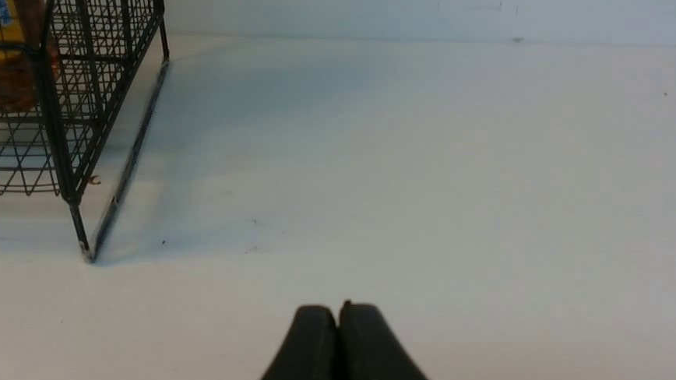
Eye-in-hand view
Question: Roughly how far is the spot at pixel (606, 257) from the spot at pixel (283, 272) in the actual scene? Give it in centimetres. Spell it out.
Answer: Eighteen centimetres

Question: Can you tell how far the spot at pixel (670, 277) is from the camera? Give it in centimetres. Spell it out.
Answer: Thirty-eight centimetres

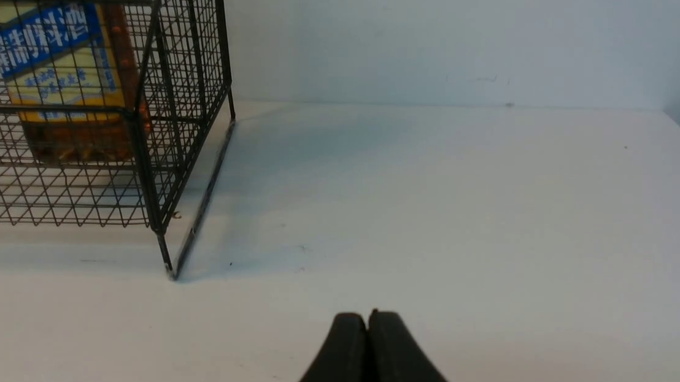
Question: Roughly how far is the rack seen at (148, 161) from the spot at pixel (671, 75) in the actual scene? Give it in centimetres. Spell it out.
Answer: Fifty-two centimetres

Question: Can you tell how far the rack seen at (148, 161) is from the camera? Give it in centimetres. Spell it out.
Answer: Thirty-three centimetres

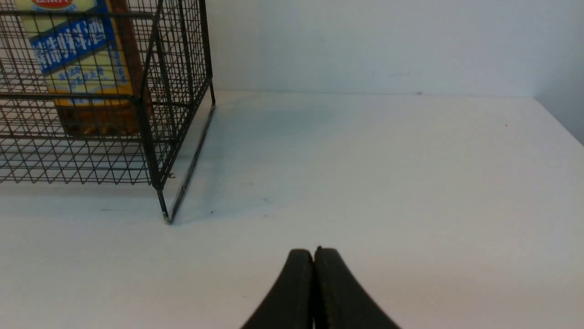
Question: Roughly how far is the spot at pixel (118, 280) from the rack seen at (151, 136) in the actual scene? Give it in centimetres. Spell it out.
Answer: Eleven centimetres

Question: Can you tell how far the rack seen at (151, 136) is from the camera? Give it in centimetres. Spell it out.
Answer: Thirty-three centimetres

